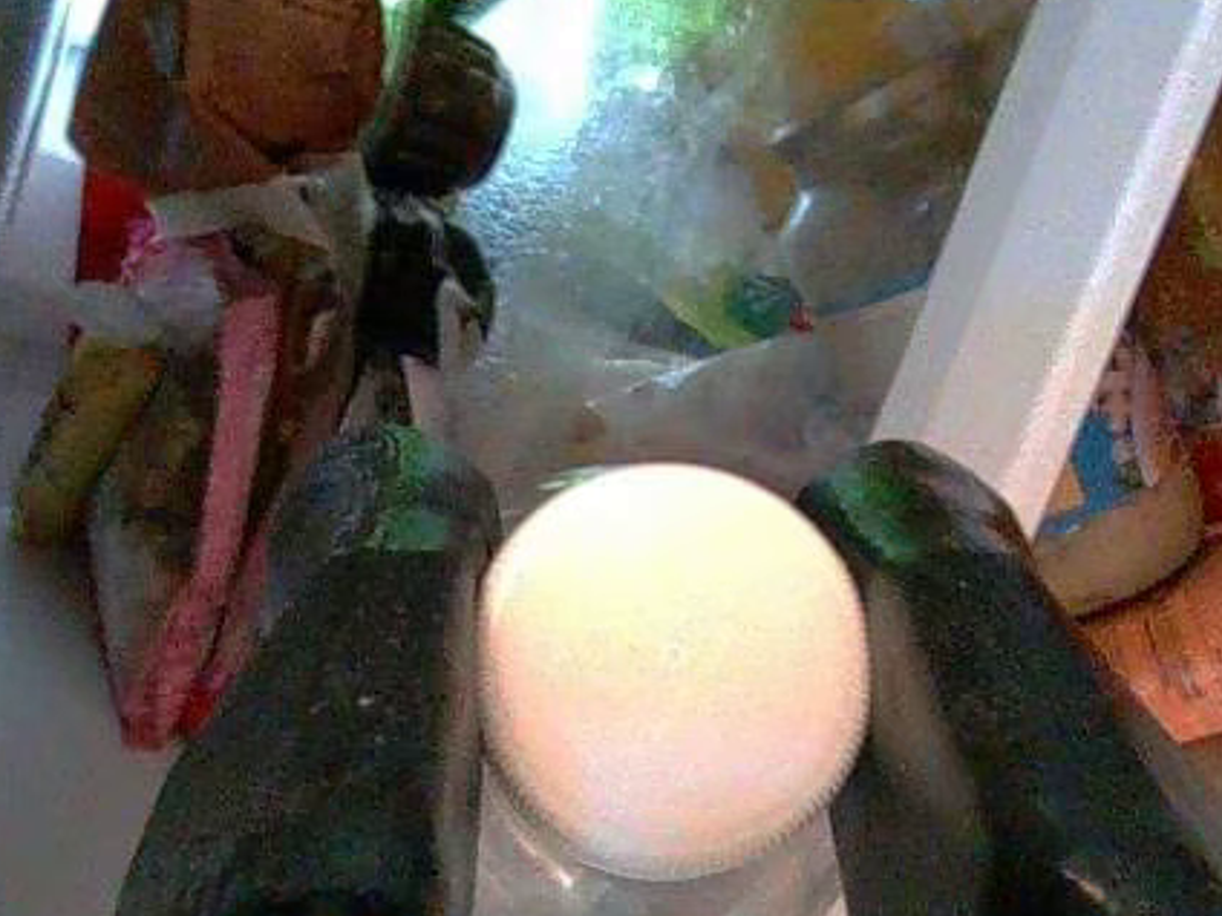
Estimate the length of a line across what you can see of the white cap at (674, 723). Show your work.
Actual size: about 2.9 cm
Opposite edges: (674, 465), (674, 877)
Apparent size = 877 - 465 = 412 px
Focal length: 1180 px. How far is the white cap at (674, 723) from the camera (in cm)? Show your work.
Depth = focal length * actual size / apparent size = 1180 * 2.9 / 412 = 8.3 cm
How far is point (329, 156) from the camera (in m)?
0.389
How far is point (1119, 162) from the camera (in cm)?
17.0
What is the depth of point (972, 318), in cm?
18.7
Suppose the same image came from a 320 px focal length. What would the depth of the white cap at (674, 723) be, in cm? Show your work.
Depth = focal length * actual size / apparent size = 320 * 2.9 / 412 = 2.3 cm
